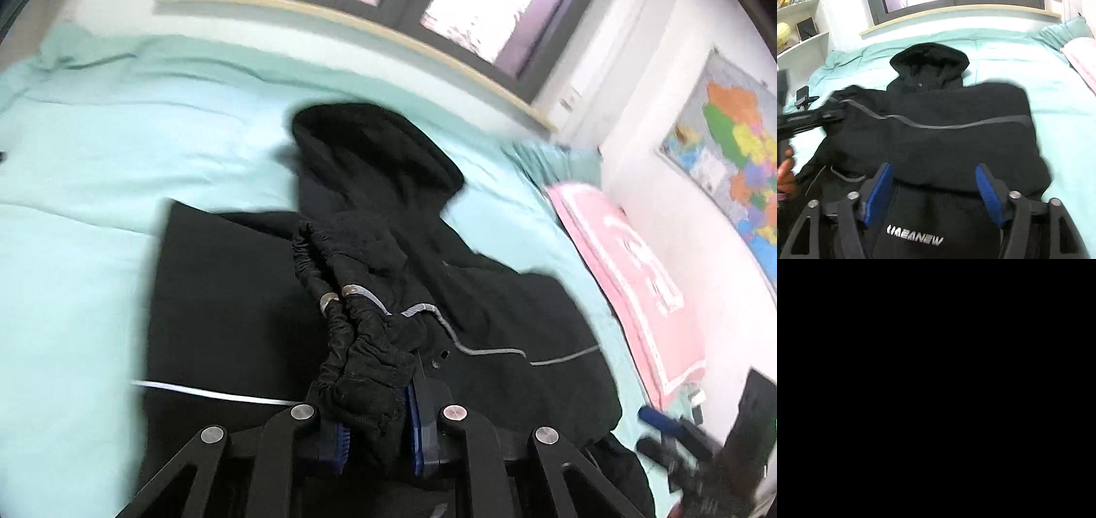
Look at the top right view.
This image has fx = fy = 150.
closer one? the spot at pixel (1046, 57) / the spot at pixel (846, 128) The spot at pixel (846, 128).
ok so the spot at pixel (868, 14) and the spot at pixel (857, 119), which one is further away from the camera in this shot The spot at pixel (868, 14).
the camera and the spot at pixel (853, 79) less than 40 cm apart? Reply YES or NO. NO.
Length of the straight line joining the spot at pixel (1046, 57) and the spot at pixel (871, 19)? 116.5 cm.
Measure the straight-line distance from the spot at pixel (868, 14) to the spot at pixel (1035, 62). 116.0 cm.
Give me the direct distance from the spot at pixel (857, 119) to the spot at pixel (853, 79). 62.5 cm.
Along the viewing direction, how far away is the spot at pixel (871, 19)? 84.8 cm.
